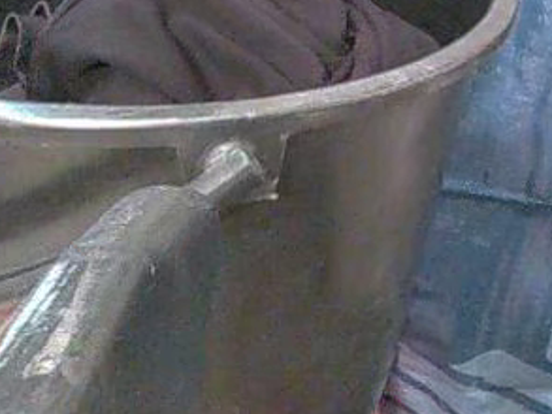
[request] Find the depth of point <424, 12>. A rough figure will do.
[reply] 39 centimeters, roughly.
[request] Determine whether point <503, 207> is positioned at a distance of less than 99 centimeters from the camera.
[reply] Yes
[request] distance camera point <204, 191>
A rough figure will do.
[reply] About 21 centimeters from the camera.
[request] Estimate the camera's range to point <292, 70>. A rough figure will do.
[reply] 36 centimeters.
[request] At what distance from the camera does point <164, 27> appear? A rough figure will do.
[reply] It's roughly 37 centimeters from the lens.
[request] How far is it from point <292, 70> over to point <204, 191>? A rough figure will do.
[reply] 17 centimeters or so.
